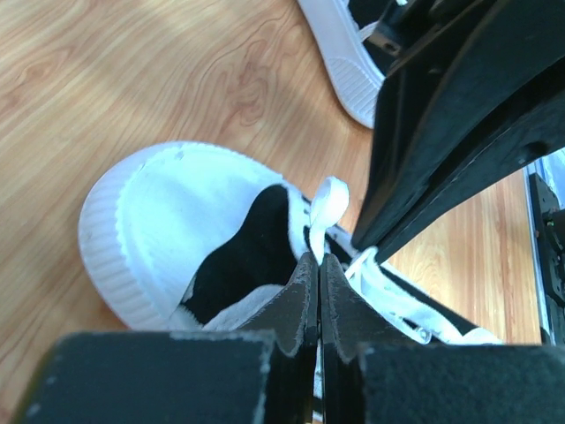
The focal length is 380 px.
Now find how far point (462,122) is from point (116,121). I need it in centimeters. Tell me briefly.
Point (116,121) and point (462,122) sit about 15.2 cm from each other.
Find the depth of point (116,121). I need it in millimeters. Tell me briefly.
Point (116,121) is at a depth of 187 mm.
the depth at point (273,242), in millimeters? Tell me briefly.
In camera coordinates, point (273,242) has a depth of 164 mm.
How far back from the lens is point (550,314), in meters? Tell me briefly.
The range from the camera to point (550,314) is 0.394 m.
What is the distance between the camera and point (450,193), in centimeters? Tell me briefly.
Point (450,193) appears at a camera distance of 13.6 cm.
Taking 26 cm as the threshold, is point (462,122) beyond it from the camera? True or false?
False
